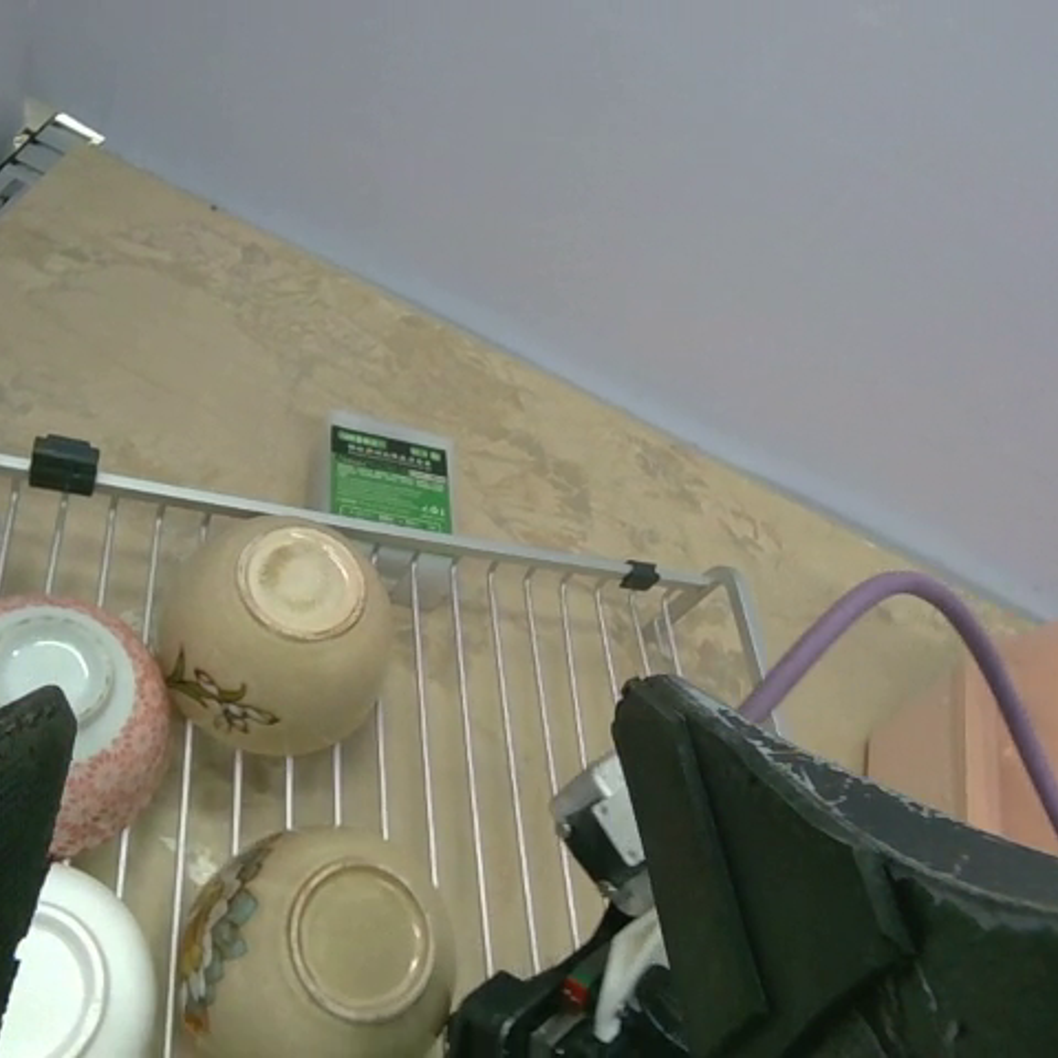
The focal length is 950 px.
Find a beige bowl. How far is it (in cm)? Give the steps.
Pixel: (316, 946)
Edge pixels: (179, 943), (452, 943)
Size in pixels = 452 - 179 = 273 px
Physical size ~ 10.5 cm
Depth = focal length * physical size / size in pixels = 950 * 10.5 / 273 = 36.5 cm
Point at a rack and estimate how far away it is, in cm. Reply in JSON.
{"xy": [549, 627], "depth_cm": 60.1}
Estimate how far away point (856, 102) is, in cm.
57.0
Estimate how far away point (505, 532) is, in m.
0.630
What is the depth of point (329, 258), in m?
0.718
